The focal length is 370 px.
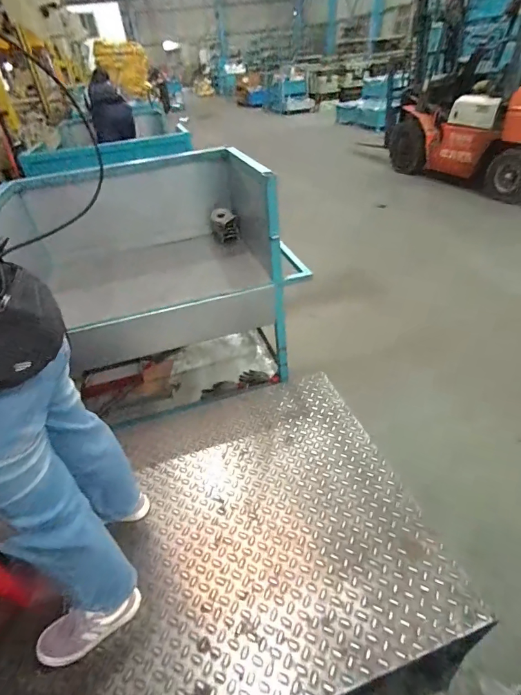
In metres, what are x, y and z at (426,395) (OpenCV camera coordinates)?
(0.780, 0.226, 1.742)

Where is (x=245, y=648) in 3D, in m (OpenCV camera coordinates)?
(-0.036, 0.743, 0.914)

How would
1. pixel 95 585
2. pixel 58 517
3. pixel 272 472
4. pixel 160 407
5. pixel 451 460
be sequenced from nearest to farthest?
pixel 58 517, pixel 95 585, pixel 272 472, pixel 451 460, pixel 160 407

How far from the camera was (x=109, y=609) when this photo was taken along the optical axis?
91.5 cm

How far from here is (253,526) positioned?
115.4cm

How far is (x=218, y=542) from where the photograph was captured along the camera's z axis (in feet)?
3.674

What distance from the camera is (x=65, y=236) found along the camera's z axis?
1.828 metres

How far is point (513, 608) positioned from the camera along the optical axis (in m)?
1.226

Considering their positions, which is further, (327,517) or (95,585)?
(327,517)

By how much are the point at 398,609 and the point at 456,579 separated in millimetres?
194

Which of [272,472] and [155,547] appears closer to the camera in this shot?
[155,547]

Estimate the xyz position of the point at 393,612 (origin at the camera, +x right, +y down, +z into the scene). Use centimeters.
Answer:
(34.2, 68.1, 95.2)

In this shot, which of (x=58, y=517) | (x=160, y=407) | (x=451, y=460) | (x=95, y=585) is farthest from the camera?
(x=160, y=407)

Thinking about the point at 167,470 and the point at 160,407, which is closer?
the point at 167,470

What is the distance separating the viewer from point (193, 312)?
1751 millimetres

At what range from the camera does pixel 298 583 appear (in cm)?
101.8

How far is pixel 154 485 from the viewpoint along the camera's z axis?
127.8 cm

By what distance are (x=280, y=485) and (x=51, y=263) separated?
153.8 centimetres

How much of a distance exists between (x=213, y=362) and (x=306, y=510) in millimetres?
1034

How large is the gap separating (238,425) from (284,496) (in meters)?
0.349

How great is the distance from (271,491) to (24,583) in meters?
0.727

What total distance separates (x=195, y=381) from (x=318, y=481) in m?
0.847

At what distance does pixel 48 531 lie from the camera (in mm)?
717
